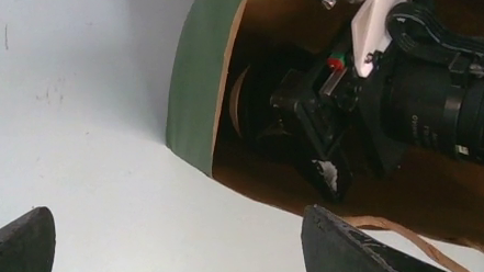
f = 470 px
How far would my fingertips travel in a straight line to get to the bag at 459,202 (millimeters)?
240 millimeters

